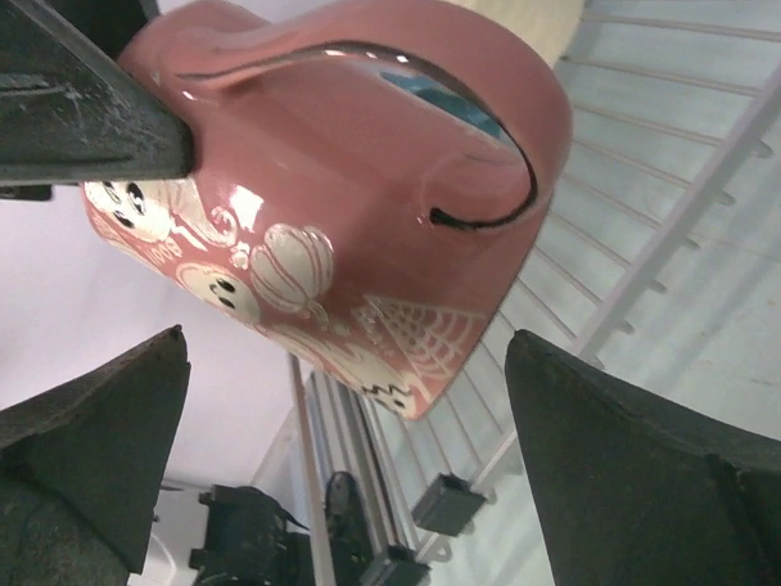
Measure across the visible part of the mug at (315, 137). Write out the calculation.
Real size ~ 11.4 cm
Edges: (138, 33), (525, 262)
Size in the image = sqrt((525 - 138)**2 + (262 - 33)**2) = 450 px
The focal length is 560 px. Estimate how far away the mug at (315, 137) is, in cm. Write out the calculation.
Distance from the camera = focal length * real size / size in the image = 560 * 11.4 / 450 = 14.2 cm
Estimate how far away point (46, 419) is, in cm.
8.6
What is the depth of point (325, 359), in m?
0.153
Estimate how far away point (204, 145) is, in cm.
13.4
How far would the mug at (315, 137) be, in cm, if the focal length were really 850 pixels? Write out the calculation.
Distance from the camera = focal length * real size / size in the image = 850 * 11.4 / 450 = 21.5 cm
